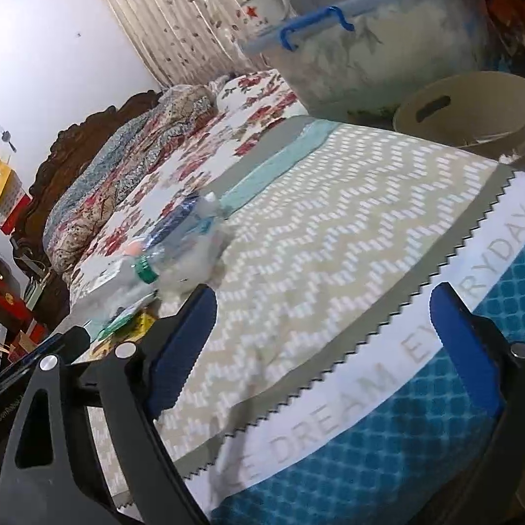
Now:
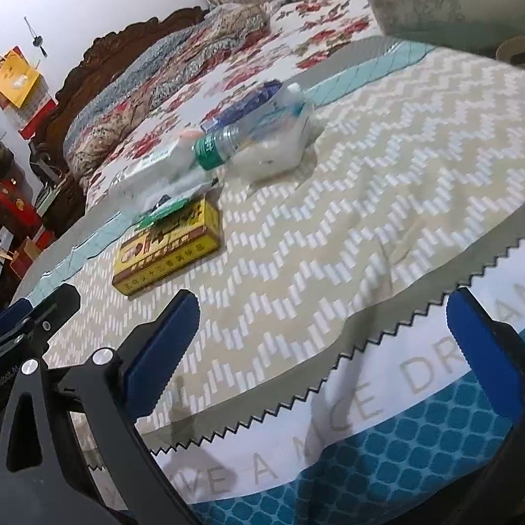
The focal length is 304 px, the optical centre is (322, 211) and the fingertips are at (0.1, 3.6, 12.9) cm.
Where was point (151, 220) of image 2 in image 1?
[110, 331]
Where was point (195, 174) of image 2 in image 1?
[141, 286]
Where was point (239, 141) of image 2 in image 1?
[166, 258]
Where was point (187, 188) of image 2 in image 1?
[135, 300]
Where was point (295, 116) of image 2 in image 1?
[204, 233]
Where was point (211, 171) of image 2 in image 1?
[152, 284]
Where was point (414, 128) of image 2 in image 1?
[300, 229]
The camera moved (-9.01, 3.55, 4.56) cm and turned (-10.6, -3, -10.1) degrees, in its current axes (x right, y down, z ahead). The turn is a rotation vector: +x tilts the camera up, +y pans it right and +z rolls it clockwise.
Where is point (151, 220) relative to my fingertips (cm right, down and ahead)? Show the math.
Match in image 1: (110, 331)
Lens distortion: too large to triangulate
Estimated depth: about 25.4 cm
Right of the camera: about -16.0 cm
Down from the camera: about 0.8 cm
Offset = (right, down, depth) - fingertips = (-16.0, 0.8, 25.4) - (0.1, 3.6, 12.9) = (-16.1, -2.8, 12.5) cm
Between the fingers? no
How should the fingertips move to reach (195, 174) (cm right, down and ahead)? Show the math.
Match in image 1: (141, 286)
Lens distortion: too large to triangulate
Estimated depth: about 32.9 cm
Right of the camera: about -14.7 cm
Down from the camera: about -4.3 cm
Offset = (right, down, depth) - fingertips = (-14.7, -4.3, 32.9) - (0.1, 3.6, 12.9) = (-14.8, -7.9, 20.0) cm
Between the fingers? no
